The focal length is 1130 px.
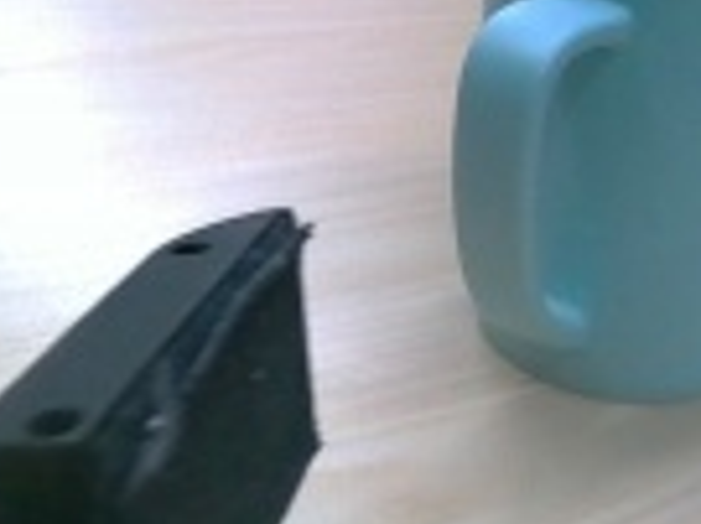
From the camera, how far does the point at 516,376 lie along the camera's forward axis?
0.840 ft

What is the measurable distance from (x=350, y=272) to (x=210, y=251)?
0.658 feet

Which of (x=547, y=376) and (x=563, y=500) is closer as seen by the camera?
(x=563, y=500)

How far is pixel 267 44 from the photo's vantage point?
0.444 m

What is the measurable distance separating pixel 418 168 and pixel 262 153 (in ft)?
0.153

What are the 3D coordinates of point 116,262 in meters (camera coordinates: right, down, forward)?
(-0.054, 0.000, 0.291)

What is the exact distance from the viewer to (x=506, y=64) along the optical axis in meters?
0.188

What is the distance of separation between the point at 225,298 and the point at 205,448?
0.012 metres

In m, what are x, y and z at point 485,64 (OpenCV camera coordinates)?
(0.023, -0.033, 0.190)

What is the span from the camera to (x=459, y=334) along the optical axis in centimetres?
26.9

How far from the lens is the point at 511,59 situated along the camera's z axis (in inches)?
7.38

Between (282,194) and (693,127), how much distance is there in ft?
0.485

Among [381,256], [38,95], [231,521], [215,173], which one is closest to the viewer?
[231,521]

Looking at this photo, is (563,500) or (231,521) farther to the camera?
(563,500)

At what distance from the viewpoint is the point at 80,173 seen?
13.08 inches

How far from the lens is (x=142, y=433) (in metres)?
0.072

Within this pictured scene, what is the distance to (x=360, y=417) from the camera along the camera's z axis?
0.240 metres

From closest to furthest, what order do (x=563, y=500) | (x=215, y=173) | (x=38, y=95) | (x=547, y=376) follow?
(x=563, y=500) → (x=547, y=376) → (x=215, y=173) → (x=38, y=95)

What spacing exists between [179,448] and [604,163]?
155 millimetres

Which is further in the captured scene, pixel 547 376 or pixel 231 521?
pixel 547 376

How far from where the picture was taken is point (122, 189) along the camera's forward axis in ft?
1.067

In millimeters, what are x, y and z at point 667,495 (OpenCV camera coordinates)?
(63, 47, 221)

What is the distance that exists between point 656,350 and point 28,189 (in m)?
0.174
